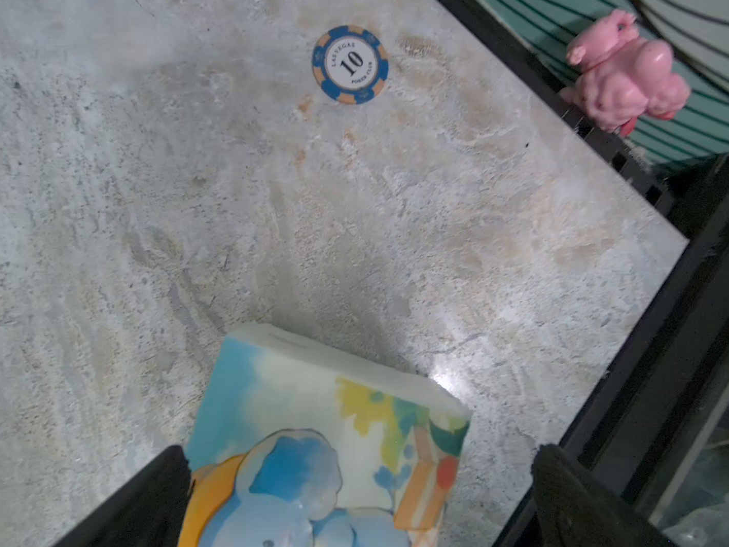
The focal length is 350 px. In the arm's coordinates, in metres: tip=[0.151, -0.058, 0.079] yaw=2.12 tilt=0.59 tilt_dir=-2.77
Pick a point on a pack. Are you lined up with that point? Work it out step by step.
Pack: at (309, 390)
Spot straight below the gripper: (346, 431)
Error right in the image ≈ -0.013 m
Error up in the image ≈ 0.013 m
Image right, in the arm's axes = (cos(yaw), sin(yaw)) = (cos(2.12), sin(2.12)) = (-0.522, 0.853)
Image up, in the arm's axes = (-sin(yaw), cos(yaw)) = (-0.853, -0.522)
Move = error right × image right + error up × image up = -0.013 × (-0.522, 0.853) + 0.013 × (-0.853, -0.522) = (-0.004, -0.018) m
New position = tip + move = (0.151, -0.058) + (-0.004, -0.018) = (0.147, -0.076) m
Length of the move = √((-0.004)² + (-0.018)²) = 0.018 m
Lined up (within 0.02 m)? 0.018 < 0.02, so yes
